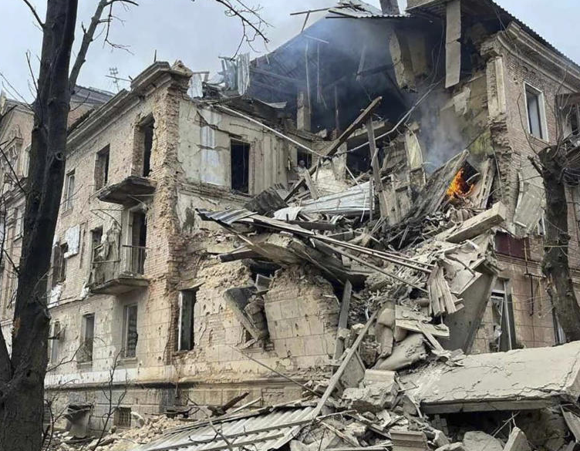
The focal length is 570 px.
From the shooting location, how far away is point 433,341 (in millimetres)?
9207

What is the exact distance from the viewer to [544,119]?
1737cm

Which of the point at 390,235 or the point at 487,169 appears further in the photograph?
the point at 487,169

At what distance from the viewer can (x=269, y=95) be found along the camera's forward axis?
2136 centimetres

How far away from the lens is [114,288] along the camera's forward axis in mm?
17276

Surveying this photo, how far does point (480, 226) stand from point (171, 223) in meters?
8.79

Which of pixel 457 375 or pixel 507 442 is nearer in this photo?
pixel 507 442

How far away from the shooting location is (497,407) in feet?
22.5

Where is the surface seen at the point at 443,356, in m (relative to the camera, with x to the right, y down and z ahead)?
(2.36, 2.02, 8.82)

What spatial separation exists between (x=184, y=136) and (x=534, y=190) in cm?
1026

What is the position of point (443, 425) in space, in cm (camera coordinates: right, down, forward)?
(197, 258, 737)

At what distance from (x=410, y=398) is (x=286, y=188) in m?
11.3

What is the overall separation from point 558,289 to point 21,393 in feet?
27.6

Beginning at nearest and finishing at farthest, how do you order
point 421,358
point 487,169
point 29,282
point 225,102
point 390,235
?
point 29,282 < point 421,358 < point 390,235 < point 487,169 < point 225,102

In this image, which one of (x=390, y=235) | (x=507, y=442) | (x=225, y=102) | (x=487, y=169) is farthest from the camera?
(x=225, y=102)

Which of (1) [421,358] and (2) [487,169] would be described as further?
(2) [487,169]

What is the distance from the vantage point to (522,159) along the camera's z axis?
15950 millimetres

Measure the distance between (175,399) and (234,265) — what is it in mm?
3822

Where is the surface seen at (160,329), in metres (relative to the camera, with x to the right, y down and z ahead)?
(-3.56, 2.87, 15.87)

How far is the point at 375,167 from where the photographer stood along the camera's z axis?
13.1m

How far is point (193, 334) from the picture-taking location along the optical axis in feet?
51.5

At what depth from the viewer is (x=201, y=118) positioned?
1792 cm

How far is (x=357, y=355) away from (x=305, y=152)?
1225 centimetres
